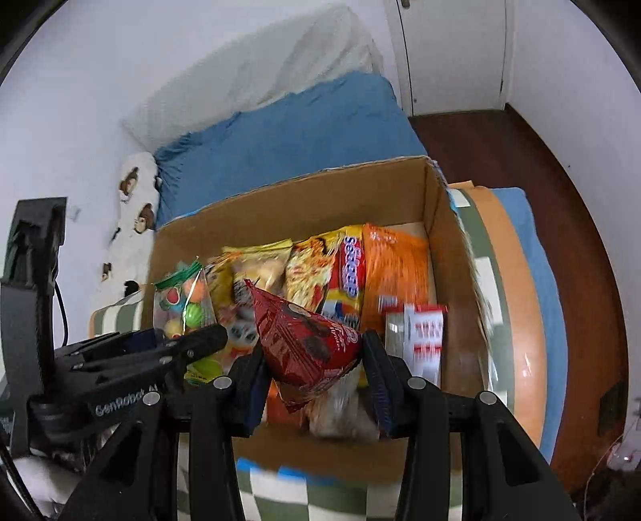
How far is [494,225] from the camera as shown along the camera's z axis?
9.69 inches

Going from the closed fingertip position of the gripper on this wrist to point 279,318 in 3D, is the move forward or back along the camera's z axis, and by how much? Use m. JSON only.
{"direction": "back", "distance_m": 0.030}

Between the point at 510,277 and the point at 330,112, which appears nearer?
the point at 510,277

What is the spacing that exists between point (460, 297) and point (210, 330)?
0.189 metres

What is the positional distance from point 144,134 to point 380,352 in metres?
1.859

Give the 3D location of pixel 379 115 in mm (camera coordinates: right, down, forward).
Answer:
(251, -653, 862)

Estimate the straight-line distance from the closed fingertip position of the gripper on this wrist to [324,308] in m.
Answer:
0.115

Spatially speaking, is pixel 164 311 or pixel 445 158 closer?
pixel 164 311

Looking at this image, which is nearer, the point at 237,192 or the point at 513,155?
the point at 237,192

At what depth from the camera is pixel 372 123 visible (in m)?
0.856

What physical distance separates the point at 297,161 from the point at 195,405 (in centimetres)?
96.8

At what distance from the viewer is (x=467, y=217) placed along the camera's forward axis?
10.47 inches

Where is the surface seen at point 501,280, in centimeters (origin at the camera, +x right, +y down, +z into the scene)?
(20.3, 1.0, 22.1)

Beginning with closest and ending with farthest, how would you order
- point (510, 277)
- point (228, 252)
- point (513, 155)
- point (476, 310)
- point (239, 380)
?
1. point (239, 380)
2. point (476, 310)
3. point (510, 277)
4. point (228, 252)
5. point (513, 155)

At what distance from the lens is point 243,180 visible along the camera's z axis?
95.8 centimetres

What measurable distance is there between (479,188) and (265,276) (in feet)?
1.059

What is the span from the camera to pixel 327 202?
0.815 ft

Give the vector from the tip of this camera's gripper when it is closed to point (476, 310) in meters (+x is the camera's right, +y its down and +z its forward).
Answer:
(0.108, -0.009, 0.015)

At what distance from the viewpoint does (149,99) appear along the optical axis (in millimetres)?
957

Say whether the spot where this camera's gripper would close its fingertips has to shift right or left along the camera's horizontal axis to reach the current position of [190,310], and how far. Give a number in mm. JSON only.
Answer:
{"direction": "left", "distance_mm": 89}

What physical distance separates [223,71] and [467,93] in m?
1.643

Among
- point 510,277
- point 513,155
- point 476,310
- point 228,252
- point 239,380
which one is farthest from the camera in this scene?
point 513,155

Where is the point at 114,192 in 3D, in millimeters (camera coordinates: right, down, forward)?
(-1192, -463, 1017)

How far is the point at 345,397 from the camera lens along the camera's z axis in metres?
0.202

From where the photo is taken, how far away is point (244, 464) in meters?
0.150

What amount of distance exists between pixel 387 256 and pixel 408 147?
29.46 inches

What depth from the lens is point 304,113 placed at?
3.280ft
